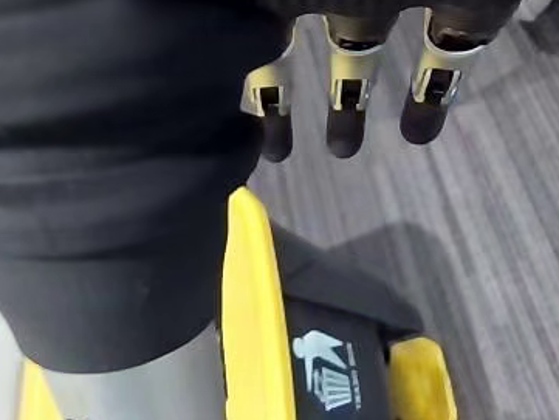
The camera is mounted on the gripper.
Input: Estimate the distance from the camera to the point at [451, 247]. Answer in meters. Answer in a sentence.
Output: From the lens, the point at [451, 247] is about 0.674 metres away.
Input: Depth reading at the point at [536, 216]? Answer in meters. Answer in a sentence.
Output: The scene depth at the point at [536, 216] is 0.617 metres.
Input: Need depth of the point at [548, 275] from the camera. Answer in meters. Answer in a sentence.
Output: By my estimate, the point at [548, 275] is 0.583 metres from the camera.
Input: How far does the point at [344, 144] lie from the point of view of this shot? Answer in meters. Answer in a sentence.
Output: Along the camera's viewing axis, the point at [344, 144] is 0.193 metres out.
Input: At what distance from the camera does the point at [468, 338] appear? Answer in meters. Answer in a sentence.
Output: The point at [468, 338] sits 0.614 metres from the camera.
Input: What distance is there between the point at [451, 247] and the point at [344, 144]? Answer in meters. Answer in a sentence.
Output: Measured in 3D, the distance from the point at [451, 247] to the point at [344, 144] is 0.536 metres.
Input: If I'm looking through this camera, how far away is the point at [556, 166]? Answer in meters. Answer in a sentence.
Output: The point at [556, 166] appears at a camera distance of 0.624 metres.
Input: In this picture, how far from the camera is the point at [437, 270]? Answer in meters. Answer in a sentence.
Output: The range from the camera to the point at [437, 270] is 0.676 metres.
